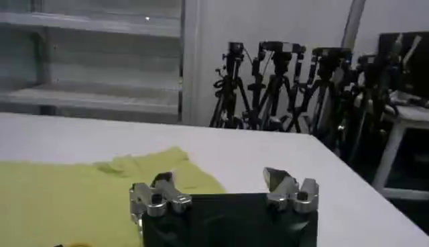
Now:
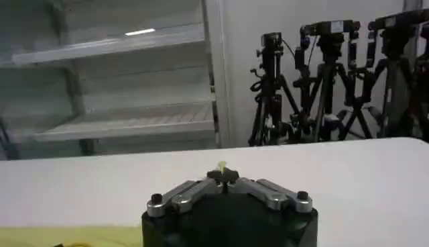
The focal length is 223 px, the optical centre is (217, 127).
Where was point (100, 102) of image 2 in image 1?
[68, 74]
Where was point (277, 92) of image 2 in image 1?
[234, 91]
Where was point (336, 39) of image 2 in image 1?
[287, 57]
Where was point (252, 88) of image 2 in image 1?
[215, 85]
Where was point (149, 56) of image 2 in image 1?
[125, 39]
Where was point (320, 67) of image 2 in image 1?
[271, 77]
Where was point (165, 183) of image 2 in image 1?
[136, 141]
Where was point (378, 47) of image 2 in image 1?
[316, 70]
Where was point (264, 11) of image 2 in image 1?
[235, 20]
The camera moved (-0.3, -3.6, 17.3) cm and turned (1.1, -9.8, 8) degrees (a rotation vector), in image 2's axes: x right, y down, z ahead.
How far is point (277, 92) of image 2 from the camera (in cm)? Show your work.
Same point in image 1: (234, 91)
Lens distortion: small
Corrected for the turn = (234, 91) rotated by (-1.1, 9.8, -8) degrees = (268, 90)
Shift in x = 268 − 277 = -9 px, too small to triangulate
Depth by eye ≈ 93.2 cm
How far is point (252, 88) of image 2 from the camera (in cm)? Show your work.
Same point in image 1: (215, 85)
Lens distortion: small
Corrected for the turn = (215, 85) rotated by (-1.1, 9.8, -8) degrees = (248, 87)
Shift in x = 248 − 252 = -4 px, too small to triangulate
Depth by eye ≈ 118.0 cm
